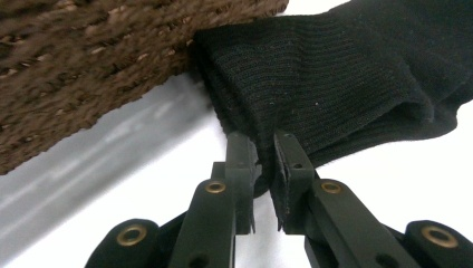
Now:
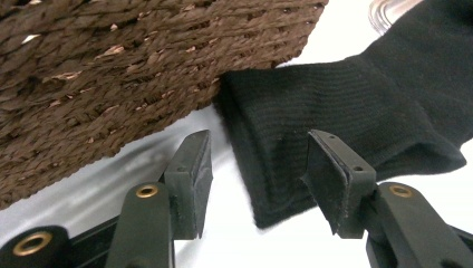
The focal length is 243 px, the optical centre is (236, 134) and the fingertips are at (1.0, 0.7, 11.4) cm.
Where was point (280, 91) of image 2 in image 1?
[264, 47]
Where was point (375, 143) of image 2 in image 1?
[359, 104]
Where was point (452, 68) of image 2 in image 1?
[445, 25]
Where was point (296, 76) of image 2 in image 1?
[279, 29]
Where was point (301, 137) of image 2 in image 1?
[290, 100]
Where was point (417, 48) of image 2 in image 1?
[407, 4]
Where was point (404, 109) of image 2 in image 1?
[391, 65]
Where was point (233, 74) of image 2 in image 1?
[206, 32]
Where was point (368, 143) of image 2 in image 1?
[352, 104]
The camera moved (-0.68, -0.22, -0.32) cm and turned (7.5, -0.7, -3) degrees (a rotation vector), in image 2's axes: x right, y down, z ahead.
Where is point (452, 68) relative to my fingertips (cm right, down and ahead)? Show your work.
In image 1: (445, 25)
Lens distortion: small
Without the rotation = (445, 25) rotated by (-7.5, 0.7, 3) degrees = (445, 71)
Shift in x = 445 - 452 = -7 px, too small to triangulate
Depth by eye ≈ 16.0 cm
Right of the camera = (x - centre x) · depth / focal length = (452 - 236) · 16.0 / 243 = 14.2 cm
Down from the camera = (y - centre y) · depth / focal length = (68 - 134) · 16.0 / 243 = -4.3 cm
From the fingertips = (right, down, depth) - fingertips = (14.2, -4.3, 16.0) - (1.0, 0.7, 11.4) = (13.2, -5.0, 4.6) cm
Between the fingers? no
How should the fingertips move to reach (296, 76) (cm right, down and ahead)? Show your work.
In image 1: (279, 29)
Lens distortion: small
Without the rotation = (279, 29) rotated by (-7.5, 0.7, 3) degrees = (284, 67)
Shift in x = 284 - 296 = -12 px
Pixels from centre = 284 - 236 = 48 px
Depth = (focal length · move right - pixels from centre · move ahead) / shift = (243 · (-0.68) - 48 · (-0.32)) / (-12) = (-165.24 - (-15.36)) / (-12) = -149.88 / (-12) = 12.5 cm
Right of the camera = (x - centre x) · depth / focal length = (296 - 236) · 12.5 / 243 = 3.1 cm
Down from the camera = (y - centre y) · depth / focal length = (76 - 134) · 12.5 / 243 = -3.0 cm
From the fingertips = (right, down, depth) - fingertips = (3.1, -3.0, 12.5) - (1.0, 0.7, 11.4) = (2.1, -3.7, 1.1) cm
Between the fingers? no
